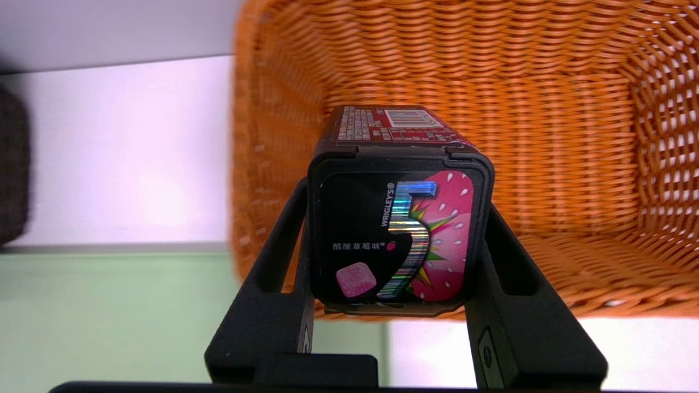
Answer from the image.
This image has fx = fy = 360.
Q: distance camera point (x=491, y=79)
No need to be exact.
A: 271mm
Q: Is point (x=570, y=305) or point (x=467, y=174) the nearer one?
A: point (x=467, y=174)
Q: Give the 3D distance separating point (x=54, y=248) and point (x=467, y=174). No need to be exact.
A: 363mm
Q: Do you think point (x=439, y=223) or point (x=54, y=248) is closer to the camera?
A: point (x=439, y=223)
